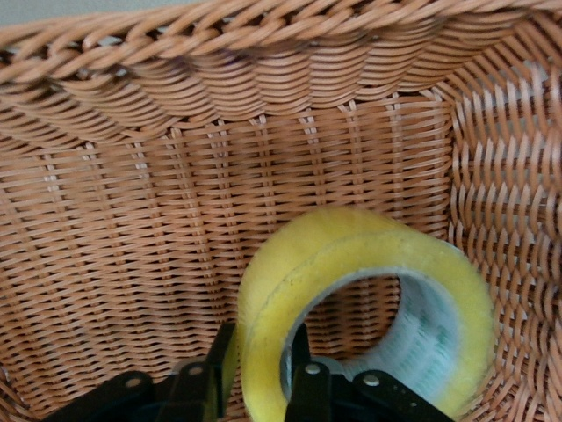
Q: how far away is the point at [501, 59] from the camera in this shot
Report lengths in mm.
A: roughly 129 mm
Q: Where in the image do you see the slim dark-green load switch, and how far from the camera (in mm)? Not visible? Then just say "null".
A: null
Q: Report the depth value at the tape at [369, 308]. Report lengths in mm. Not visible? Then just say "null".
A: roughly 201 mm
